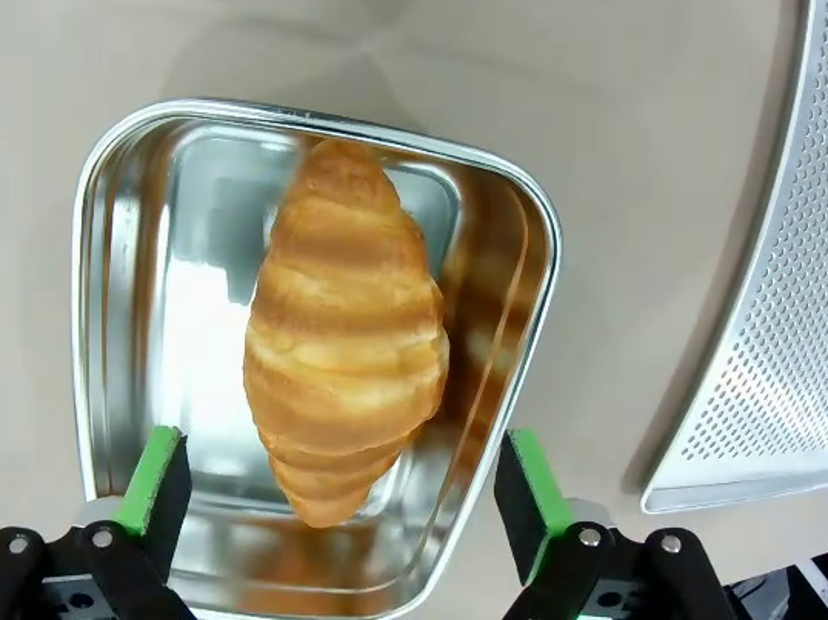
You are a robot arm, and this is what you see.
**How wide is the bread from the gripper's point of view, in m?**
Looks like 0.063 m.

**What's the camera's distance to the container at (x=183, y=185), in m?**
0.177 m.

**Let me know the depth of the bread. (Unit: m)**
Roughly 0.159 m.

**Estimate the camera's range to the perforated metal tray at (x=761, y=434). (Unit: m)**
Maybe 0.256 m.

